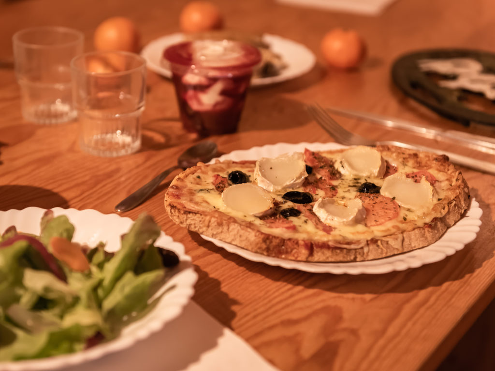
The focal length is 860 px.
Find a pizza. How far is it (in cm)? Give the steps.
Position in the image: (323, 202)
Opposite edges: (167, 205), (467, 200)
Apparent size = sqrt((467 - 167)^2 + (205 - 200)^2) = 300 px
Real size ≈ 23.5 cm
Depth = focal length * real size / apparent size = 860 * 23.5 / 300 = 67.4 cm
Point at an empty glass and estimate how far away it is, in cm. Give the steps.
Position in the image: (109, 101)
Opposite edges: (107, 51), (111, 156)
Apparent size = sqrt((111 - 107)^2 + (156 - 51)^2) = 105 px
Real size ≈ 10.0 cm
Depth = focal length * real size / apparent size = 860 * 10.0 / 105 = 81.9 cm
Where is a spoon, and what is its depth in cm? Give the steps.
Position in the image: (182, 163)
Opposite edges: (116, 210), (214, 143)
Apparent size = sqrt((214 - 116)^2 + (210 - 143)^2) = 119 px
Real size ≈ 10.9 cm
Depth = focal length * real size / apparent size = 860 * 10.9 / 119 = 78.8 cm
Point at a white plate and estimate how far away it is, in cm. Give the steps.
Position in the image: (359, 267)
Opposite edges: (221, 159), (462, 248)
Apparent size = sqrt((462 - 221)^2 + (248 - 159)^2) = 257 px
Real size ≈ 19.3 cm
Depth = focal length * real size / apparent size = 860 * 19.3 / 257 = 64.6 cm
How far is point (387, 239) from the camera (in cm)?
63.3
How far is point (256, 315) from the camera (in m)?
0.61
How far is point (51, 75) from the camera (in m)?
0.89
